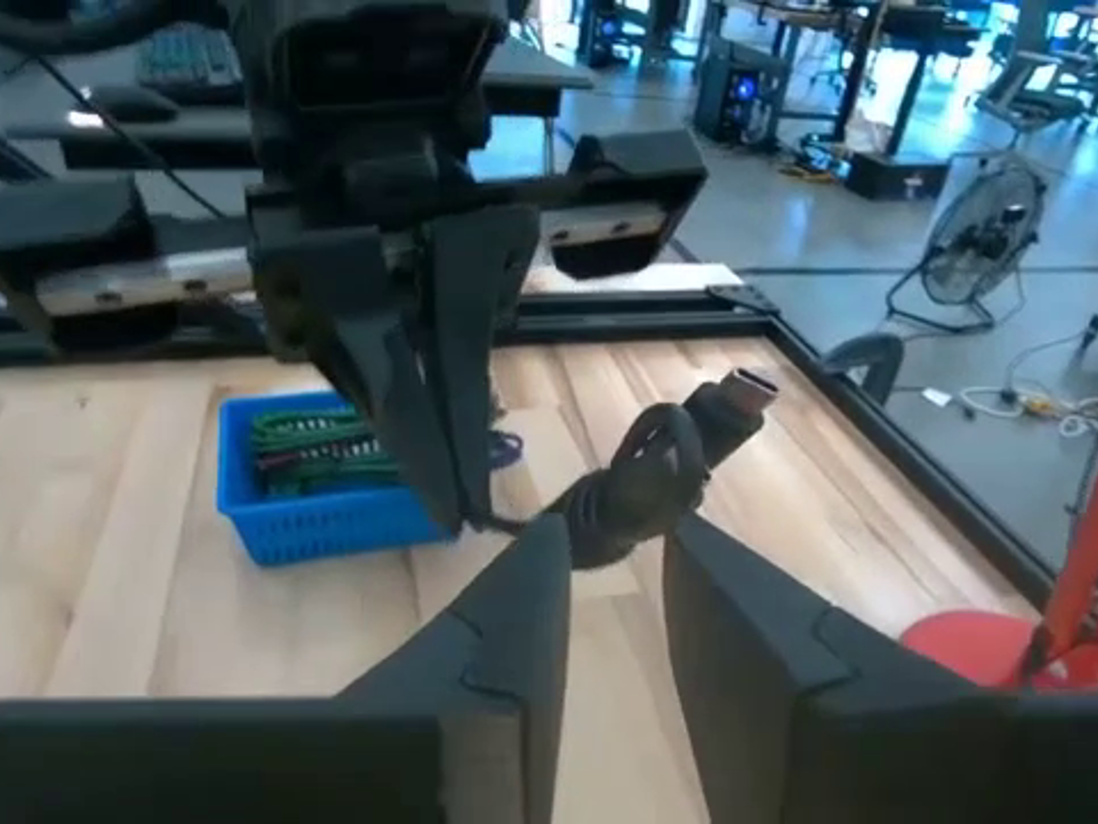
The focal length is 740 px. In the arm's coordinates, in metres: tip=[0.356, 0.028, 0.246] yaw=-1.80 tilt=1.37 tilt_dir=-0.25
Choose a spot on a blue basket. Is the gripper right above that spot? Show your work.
Blue basket: at (316, 468)
Going straight down, the gripper lands: below the picture
Gap right in the picture ≈ -0.138 m
Gap up in the picture ≈ 0.289 m
Picture right, in the arm's axes = (cos(yaw), sin(yaw)) = (cos(-1.80), sin(-1.80)) = (-0.227, -0.974)
Picture up, in the arm's axes = (-sin(yaw), cos(yaw)) = (0.974, -0.227)
Move = gap right · picture right + gap up · picture up = -0.138 · (-0.227, -0.974) + 0.289 · (0.974, -0.227) = (0.313, 0.069) m
Target = tip + move = (0.356, 0.028) + (0.313, 0.069) = (0.669, 0.097) m
Length of the move = √(0.313² + 0.069²) = 0.321 m
Lined up (within 0.02 m)? 0.321 ≥ 0.02, so no
